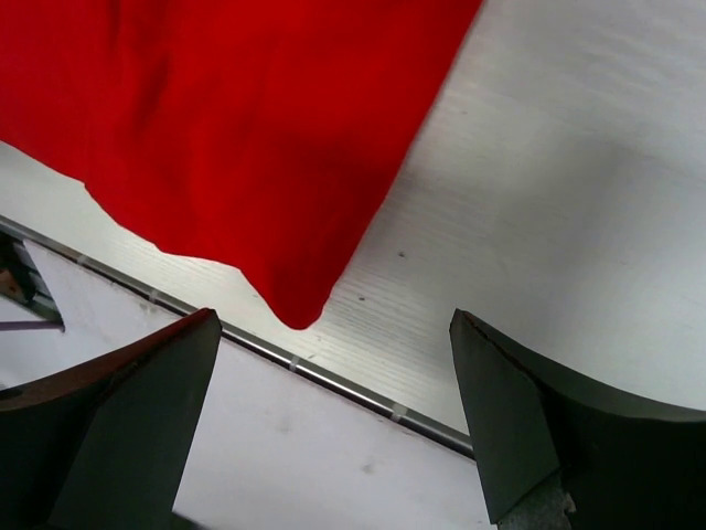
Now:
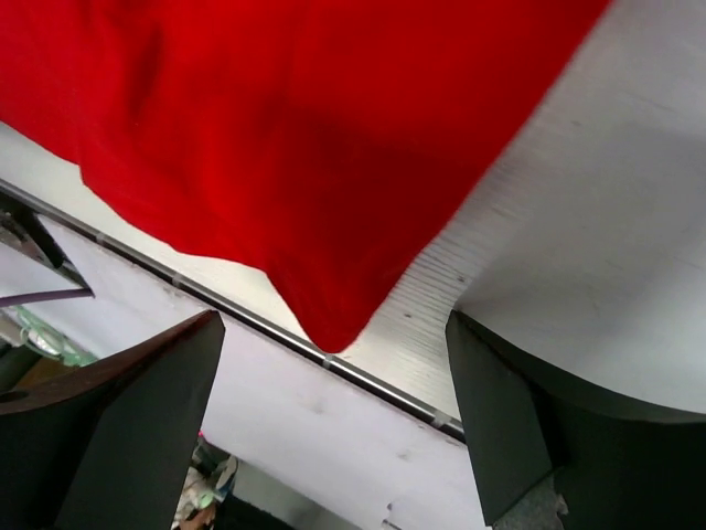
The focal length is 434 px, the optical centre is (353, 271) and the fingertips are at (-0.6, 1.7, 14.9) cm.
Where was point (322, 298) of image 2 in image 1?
[288, 280]
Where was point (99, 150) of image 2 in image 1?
[108, 156]
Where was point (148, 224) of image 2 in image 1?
[139, 225]
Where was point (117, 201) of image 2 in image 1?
[115, 204]
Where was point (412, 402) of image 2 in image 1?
[371, 398]
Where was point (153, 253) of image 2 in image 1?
[133, 269]
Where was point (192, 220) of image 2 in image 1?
[178, 220]
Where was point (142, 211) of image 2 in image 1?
[136, 212]
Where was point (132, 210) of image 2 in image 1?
[127, 211]
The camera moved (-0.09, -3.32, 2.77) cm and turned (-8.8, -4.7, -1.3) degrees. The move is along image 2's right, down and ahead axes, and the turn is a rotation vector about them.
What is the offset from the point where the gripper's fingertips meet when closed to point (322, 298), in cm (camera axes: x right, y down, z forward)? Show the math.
Match in image 1: (288, 280)
Lens distortion: small
Without the rotation = (288, 280) rotated by (8.8, 4.7, 1.3) degrees = (324, 212)
Parallax in y = 212 - 298 = -86 px
Pixels from centre = 212 - 271 = -59 px
Depth = (focal length · move down - pixels from centre · move ahead) / parallax = (434 · (-3.32) - (-59) · 2.77) / (-86) = (-1440.88 - (-163.43)) / (-86) = -1277.45 / (-86) = 14.9 cm
Right of the camera = (x - centre x) · depth / focal length = (322 - 353) · 14.9 / 434 = -1.1 cm
Down from the camera = (y - centre y) · depth / focal length = (298 - 271) · 14.9 / 434 = 0.9 cm
From the fingertips = (right, down, depth) - fingertips = (-1.1, 0.9, 14.9) - (-0.6, 1.7, 14.9) = (-0.5, -0.8, 0.0) cm
Between the fingers? maybe
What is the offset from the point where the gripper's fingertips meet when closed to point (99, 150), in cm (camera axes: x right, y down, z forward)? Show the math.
Match in image 1: (108, 156)
Lens distortion: small
Without the rotation = (108, 156) rotated by (8.8, 4.7, 1.3) degrees = (145, 82)
Parallax in y = 82 - 150 = -68 px
Pixels from centre = 82 - 271 = -189 px
Depth = (focal length · move down - pixels from centre · move ahead) / parallax = (434 · (-3.32) - (-189) · 2.77) / (-68) = (-1440.88 - (-523.53)) / (-68) = -917.35 / (-68) = 13.5 cm
Right of the camera = (x - centre x) · depth / focal length = (99 - 353) · 13.5 / 434 = -7.9 cm
Down from the camera = (y - centre y) · depth / focal length = (150 - 271) · 13.5 / 434 = -3.8 cm
From the fingertips = (right, down, depth) - fingertips = (-7.9, -3.8, 13.5) - (-0.6, 1.7, 14.9) = (-7.3, -5.5, -1.4) cm
Between the fingers? no
